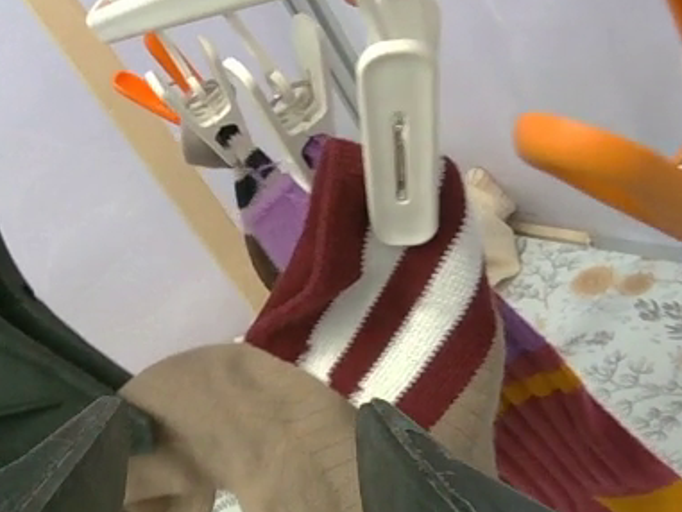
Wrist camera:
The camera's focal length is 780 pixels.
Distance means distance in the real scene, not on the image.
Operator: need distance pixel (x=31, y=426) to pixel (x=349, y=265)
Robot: 12.8 centimeters
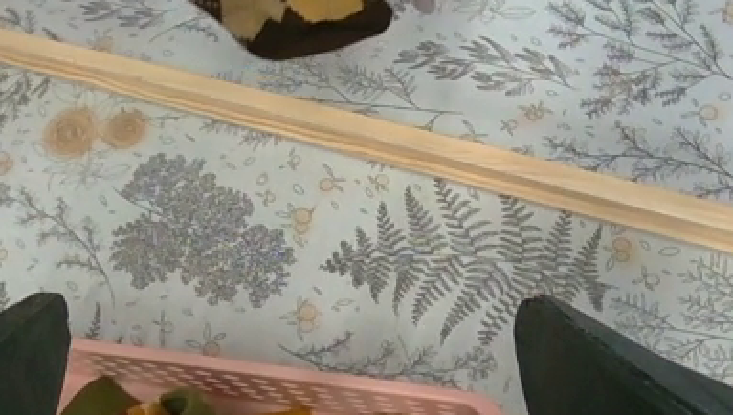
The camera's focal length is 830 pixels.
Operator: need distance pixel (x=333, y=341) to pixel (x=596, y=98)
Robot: 21.0 centimeters
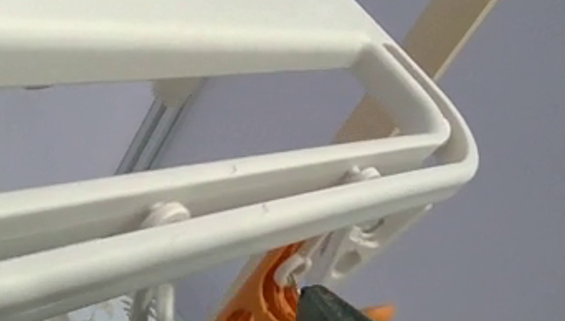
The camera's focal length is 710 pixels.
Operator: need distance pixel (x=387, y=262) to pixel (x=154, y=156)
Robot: 31.8 centimeters
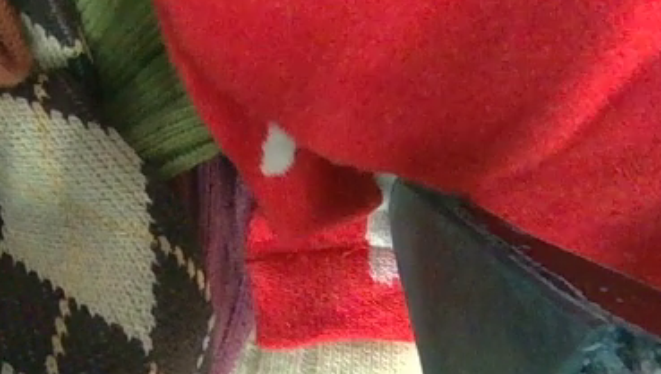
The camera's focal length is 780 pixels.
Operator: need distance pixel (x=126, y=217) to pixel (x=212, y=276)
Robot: 2.3 centimeters
